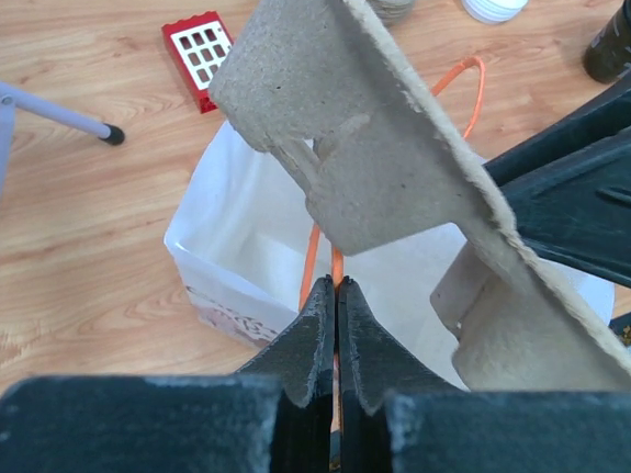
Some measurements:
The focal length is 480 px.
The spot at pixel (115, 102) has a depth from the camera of 518 mm.
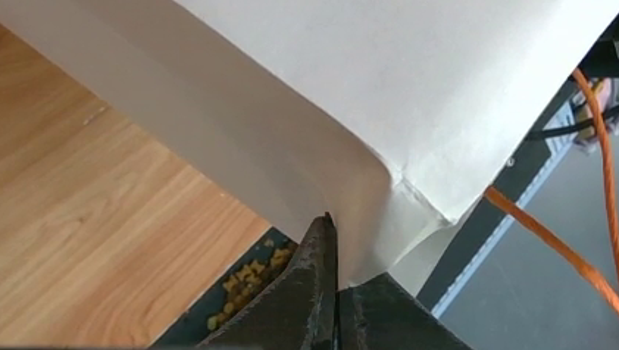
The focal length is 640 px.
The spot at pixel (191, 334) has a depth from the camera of 388 mm.
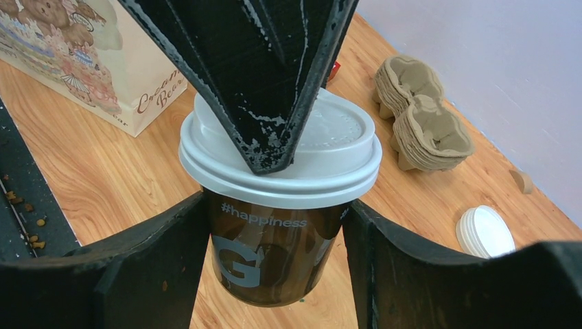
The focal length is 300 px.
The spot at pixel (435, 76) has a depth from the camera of 525 mm.
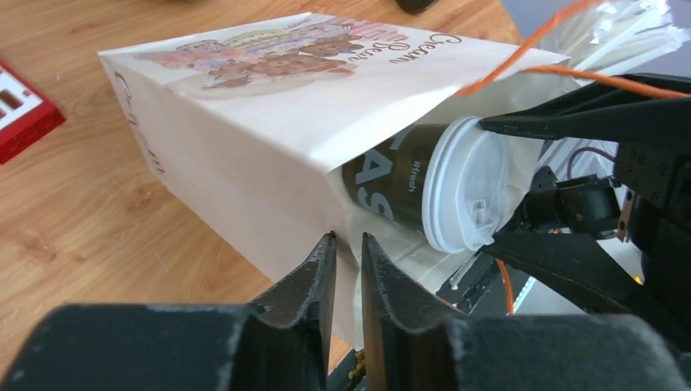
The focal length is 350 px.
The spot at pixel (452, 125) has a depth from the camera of 207 mm.
